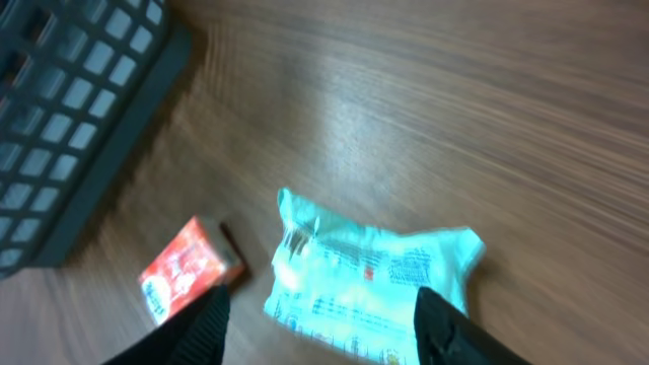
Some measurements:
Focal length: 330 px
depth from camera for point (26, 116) About 0.261 metres from the camera.
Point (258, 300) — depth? About 0.235 metres from the camera.
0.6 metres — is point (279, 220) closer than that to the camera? yep
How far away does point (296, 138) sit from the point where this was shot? It's about 0.257 metres away.
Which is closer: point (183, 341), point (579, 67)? The closer one is point (183, 341).
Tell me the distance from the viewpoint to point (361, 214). Looks like 0.217 metres.
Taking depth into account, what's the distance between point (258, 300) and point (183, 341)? It comes to 0.178 metres.
